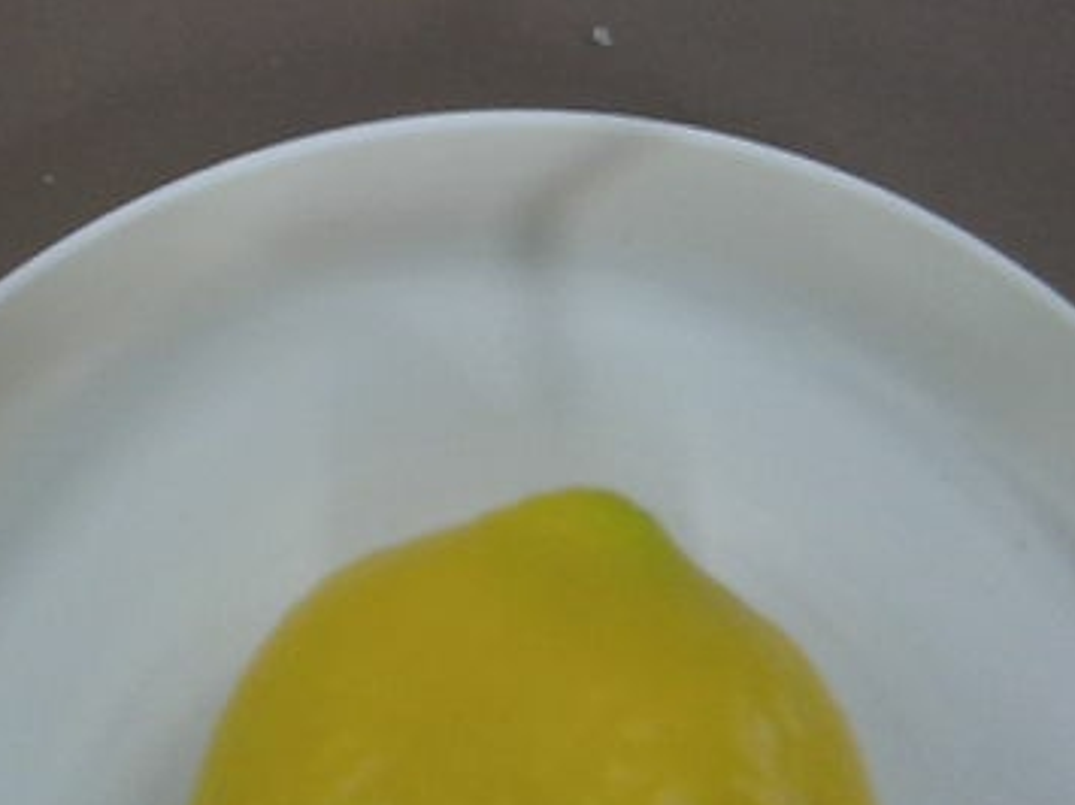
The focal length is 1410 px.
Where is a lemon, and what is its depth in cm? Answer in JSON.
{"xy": [516, 718], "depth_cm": 13.3}
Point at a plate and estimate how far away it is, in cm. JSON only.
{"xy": [361, 334], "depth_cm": 16.0}
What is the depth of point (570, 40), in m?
0.171
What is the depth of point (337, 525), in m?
0.161
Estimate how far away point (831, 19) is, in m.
0.173
